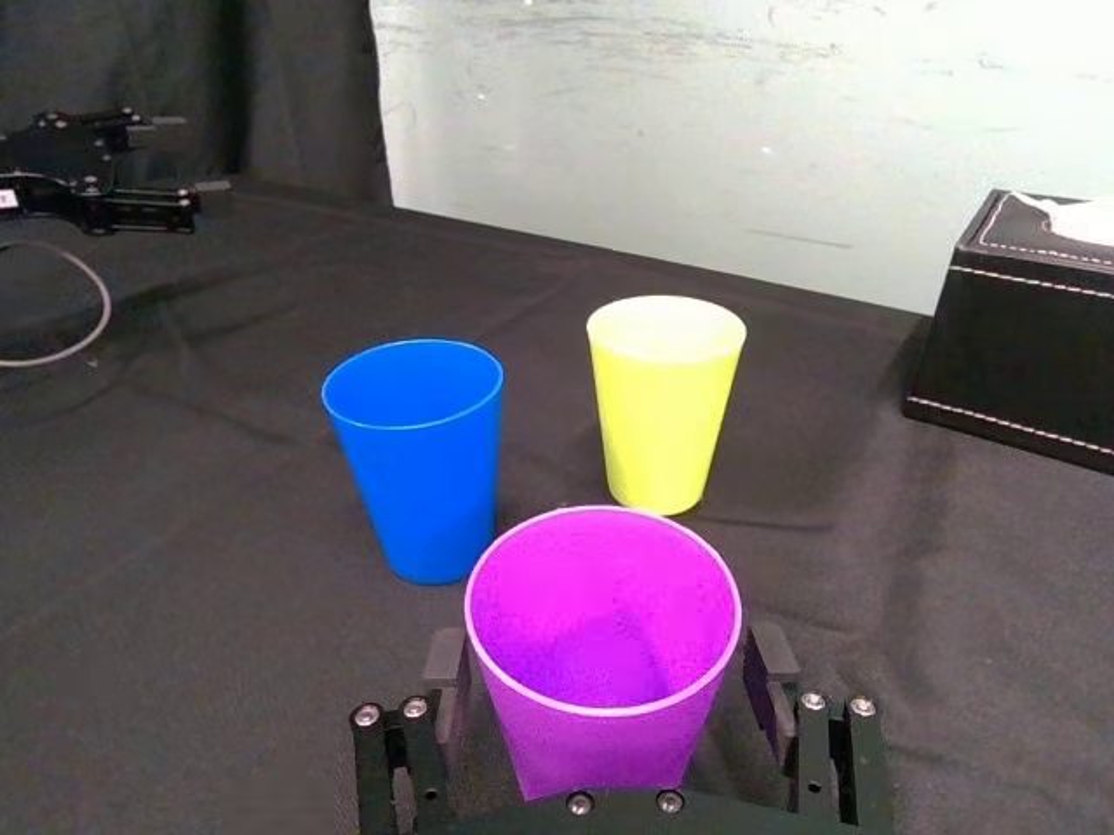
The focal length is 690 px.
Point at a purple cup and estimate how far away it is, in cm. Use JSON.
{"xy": [604, 616], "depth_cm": 20.4}
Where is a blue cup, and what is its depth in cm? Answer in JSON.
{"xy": [415, 404], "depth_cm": 28.2}
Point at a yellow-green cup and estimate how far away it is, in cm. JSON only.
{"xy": [648, 460], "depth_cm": 28.3}
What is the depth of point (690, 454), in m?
0.282
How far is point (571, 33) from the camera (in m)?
0.802
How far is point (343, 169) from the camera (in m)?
0.917
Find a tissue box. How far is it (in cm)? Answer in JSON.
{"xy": [1015, 369], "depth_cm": 32.8}
